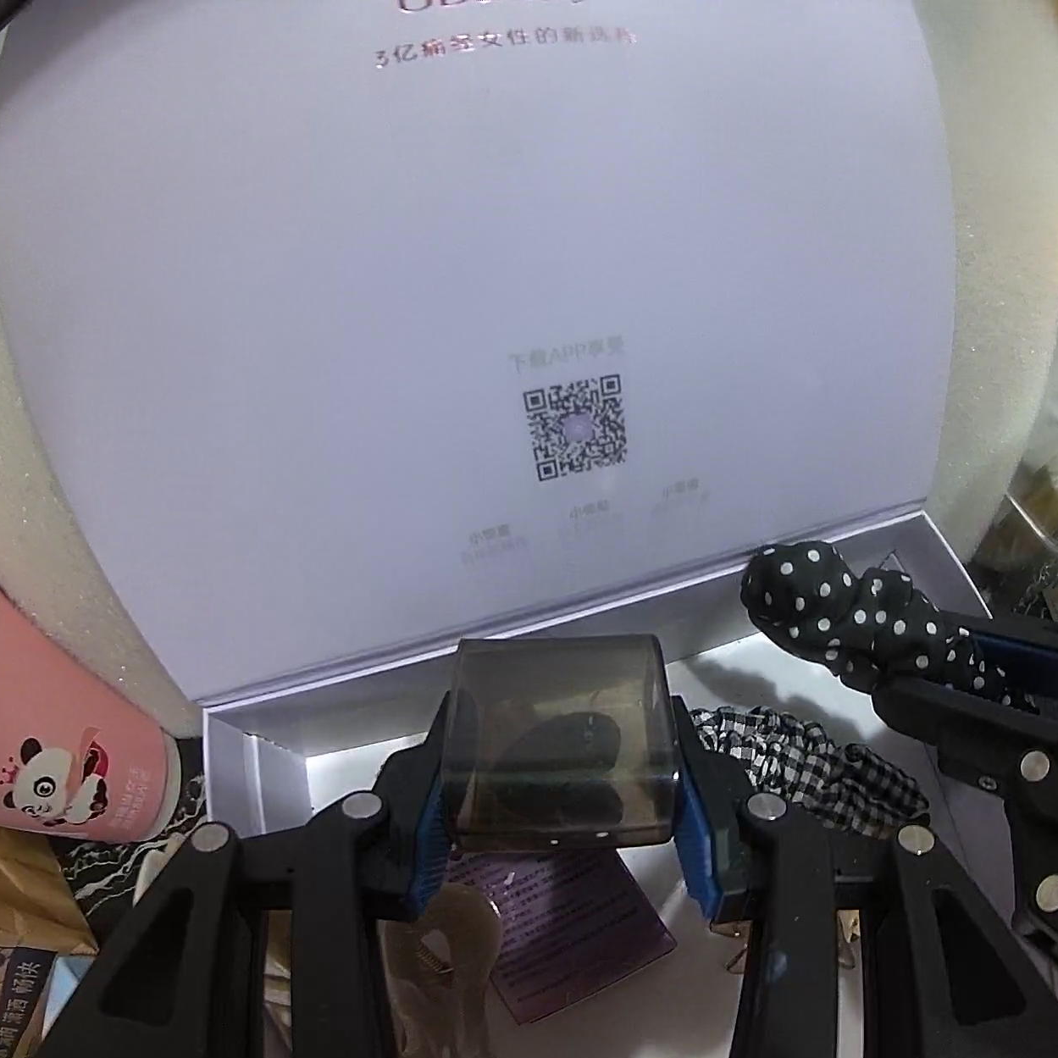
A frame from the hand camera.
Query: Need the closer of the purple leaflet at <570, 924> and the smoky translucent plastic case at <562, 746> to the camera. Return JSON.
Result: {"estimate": "smoky translucent plastic case"}
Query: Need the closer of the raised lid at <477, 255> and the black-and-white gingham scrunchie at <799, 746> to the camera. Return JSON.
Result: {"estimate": "raised lid"}
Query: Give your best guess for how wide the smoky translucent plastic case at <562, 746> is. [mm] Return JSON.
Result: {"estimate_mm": 43}
